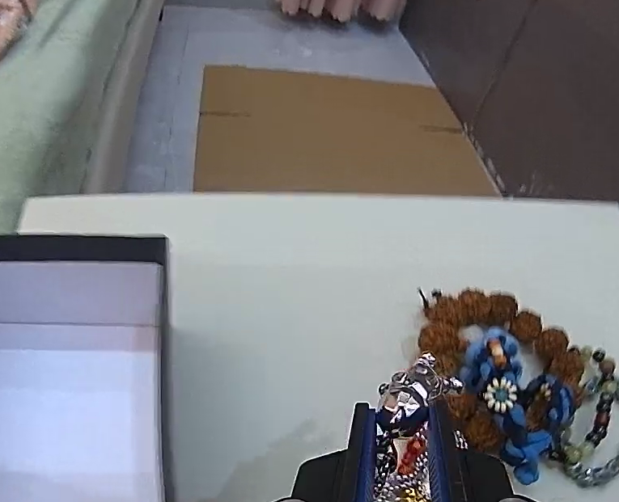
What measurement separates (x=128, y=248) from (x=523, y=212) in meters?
0.271

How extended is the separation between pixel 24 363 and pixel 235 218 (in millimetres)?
141

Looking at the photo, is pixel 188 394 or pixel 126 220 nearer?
pixel 188 394

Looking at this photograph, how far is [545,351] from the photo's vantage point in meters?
0.240

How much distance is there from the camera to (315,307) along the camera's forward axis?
0.251 m

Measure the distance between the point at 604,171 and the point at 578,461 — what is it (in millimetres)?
760

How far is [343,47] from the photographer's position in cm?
150.6

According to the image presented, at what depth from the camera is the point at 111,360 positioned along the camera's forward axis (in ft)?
0.685

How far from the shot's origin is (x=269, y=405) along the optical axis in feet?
0.694

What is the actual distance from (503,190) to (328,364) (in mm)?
1005

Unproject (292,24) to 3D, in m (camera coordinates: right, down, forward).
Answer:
(-0.082, -0.767, 1.571)

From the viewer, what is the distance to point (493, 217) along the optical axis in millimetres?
327

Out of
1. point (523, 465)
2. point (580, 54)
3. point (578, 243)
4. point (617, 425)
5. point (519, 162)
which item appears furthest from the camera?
point (519, 162)

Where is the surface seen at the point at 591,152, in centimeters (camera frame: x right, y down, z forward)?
(52.5, -19.9, 82.3)

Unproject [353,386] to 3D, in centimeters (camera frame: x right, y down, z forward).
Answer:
(1.9, 6.3, 22.4)

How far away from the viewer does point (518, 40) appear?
1029 millimetres

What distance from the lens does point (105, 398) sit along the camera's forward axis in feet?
0.644

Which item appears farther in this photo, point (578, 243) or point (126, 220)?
point (578, 243)

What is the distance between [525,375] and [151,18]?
1.117m

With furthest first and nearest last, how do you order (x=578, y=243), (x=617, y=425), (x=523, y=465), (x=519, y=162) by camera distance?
(x=519, y=162), (x=578, y=243), (x=617, y=425), (x=523, y=465)

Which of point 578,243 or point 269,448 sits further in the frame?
point 578,243

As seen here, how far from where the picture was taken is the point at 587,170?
0.835 metres

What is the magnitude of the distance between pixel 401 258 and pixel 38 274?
0.195 metres
